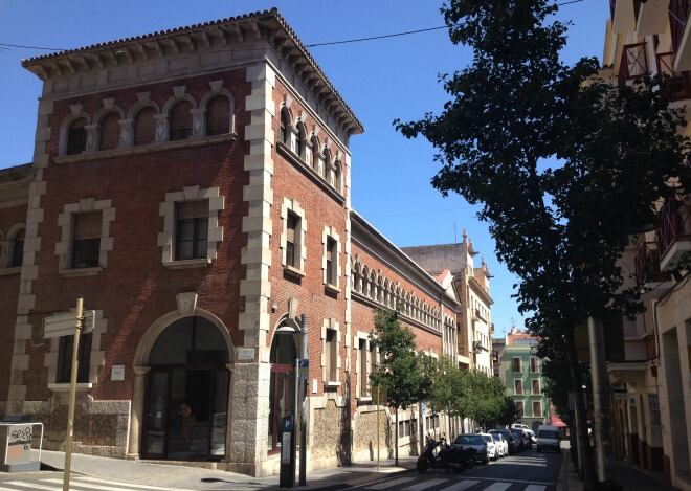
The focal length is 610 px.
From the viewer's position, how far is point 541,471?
27.1 metres

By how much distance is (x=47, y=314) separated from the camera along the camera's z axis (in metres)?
19.4

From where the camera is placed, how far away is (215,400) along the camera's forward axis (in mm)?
17312

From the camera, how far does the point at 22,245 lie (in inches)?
858

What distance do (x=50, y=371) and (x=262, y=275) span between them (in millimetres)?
7437

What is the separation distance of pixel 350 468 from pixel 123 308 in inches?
395

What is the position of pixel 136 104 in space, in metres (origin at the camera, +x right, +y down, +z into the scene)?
(-6.73, -4.55, 19.70)

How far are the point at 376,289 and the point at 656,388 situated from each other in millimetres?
16246

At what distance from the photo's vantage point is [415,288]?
42.1 meters

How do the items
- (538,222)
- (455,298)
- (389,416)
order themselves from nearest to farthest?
1. (538,222)
2. (389,416)
3. (455,298)

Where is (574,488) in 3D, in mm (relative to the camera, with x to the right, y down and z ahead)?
(5679, 6030, 15180)

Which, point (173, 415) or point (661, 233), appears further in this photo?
point (173, 415)

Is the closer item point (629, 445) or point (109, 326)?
point (109, 326)

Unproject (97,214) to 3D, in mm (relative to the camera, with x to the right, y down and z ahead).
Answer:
(-8003, -1015, 19766)

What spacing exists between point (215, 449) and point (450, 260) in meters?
55.9

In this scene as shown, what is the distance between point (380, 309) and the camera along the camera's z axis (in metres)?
28.3

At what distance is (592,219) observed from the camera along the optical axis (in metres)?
9.88

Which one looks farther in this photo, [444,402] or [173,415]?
[444,402]

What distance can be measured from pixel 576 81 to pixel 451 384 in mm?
29502

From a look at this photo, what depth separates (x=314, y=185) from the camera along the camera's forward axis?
879 inches

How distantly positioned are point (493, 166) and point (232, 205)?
9319 mm

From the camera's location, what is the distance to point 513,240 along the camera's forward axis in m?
10.5

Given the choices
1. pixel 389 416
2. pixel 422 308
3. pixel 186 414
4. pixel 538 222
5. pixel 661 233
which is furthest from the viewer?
pixel 422 308
